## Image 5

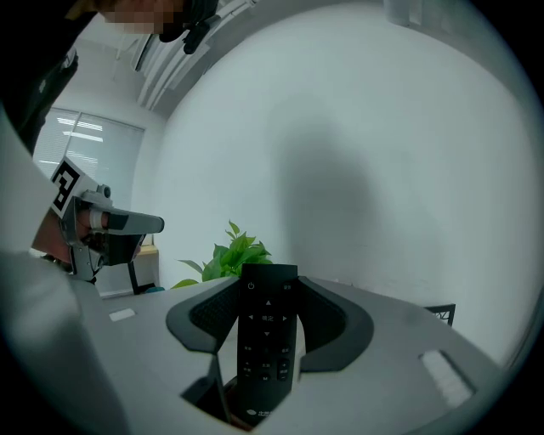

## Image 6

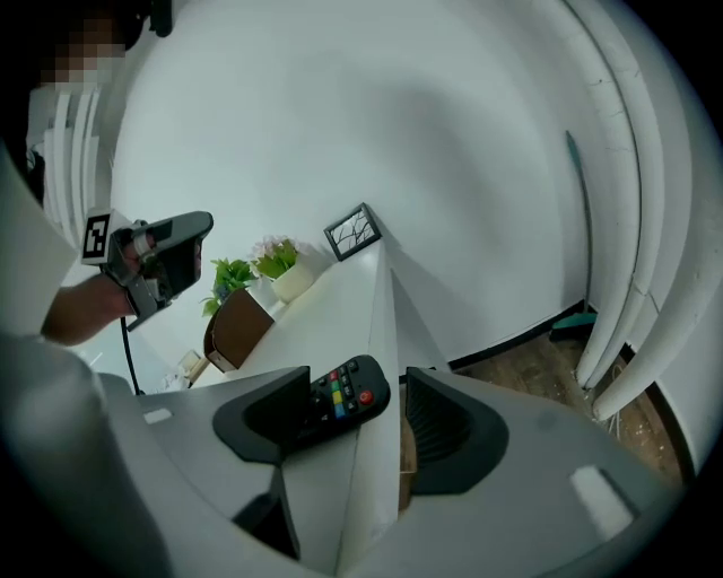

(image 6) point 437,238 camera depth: 47.2 cm
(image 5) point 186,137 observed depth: 76.1 cm
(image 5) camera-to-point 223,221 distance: 46.9 cm
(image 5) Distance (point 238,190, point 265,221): 15.5 cm
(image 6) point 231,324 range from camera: 30.6 cm
